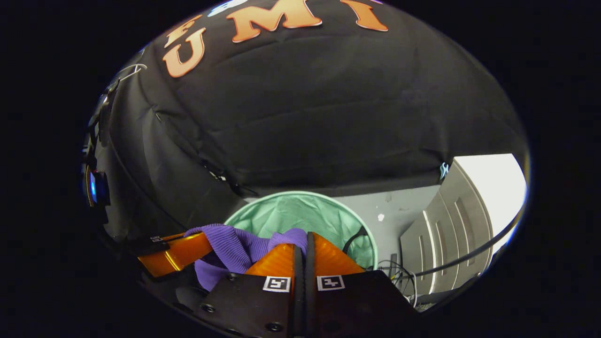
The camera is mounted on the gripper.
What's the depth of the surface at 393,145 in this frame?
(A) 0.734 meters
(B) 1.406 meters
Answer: A
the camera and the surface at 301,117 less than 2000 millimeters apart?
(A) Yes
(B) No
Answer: A
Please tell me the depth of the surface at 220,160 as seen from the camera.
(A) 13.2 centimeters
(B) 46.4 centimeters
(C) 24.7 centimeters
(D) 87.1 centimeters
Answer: D
